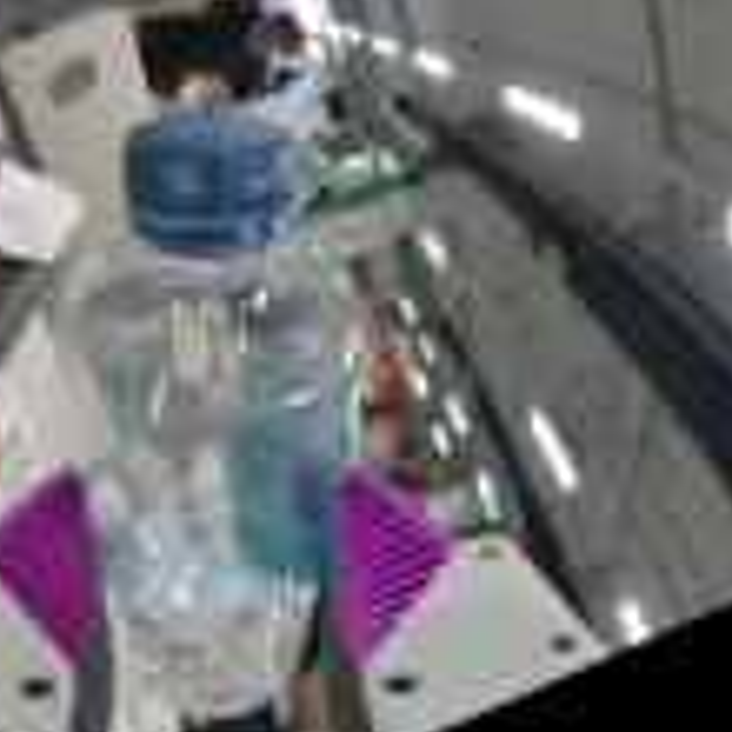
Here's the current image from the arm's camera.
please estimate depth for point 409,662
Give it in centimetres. 7.8
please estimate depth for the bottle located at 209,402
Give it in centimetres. 8.5
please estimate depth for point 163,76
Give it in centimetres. 213.8
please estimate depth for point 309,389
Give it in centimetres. 9.1
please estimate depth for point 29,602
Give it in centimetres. 7.8
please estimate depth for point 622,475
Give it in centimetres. 521.8
